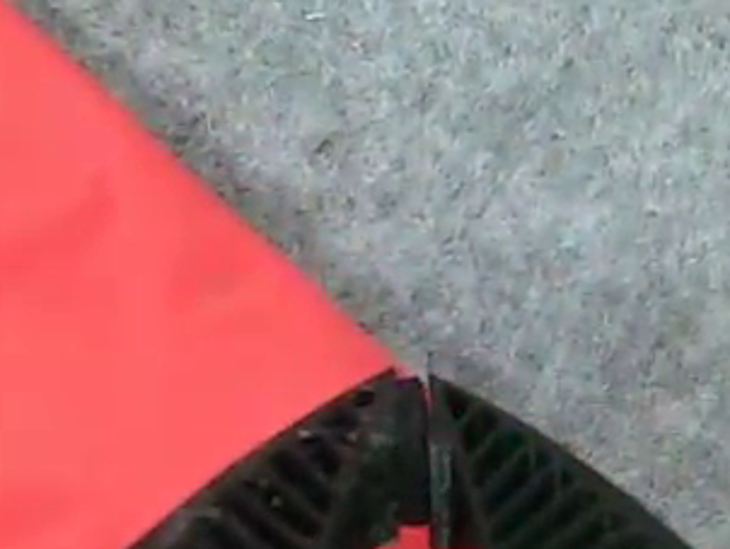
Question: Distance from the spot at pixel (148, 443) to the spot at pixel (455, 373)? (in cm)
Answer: It comes to 5.3 centimeters.

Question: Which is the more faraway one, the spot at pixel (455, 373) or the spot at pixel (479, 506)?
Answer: I'd go with the spot at pixel (455, 373).

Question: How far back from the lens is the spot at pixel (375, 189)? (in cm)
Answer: 18.2 centimeters from the camera.

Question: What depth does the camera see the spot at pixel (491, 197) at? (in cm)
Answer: Maybe 18.5 centimeters.

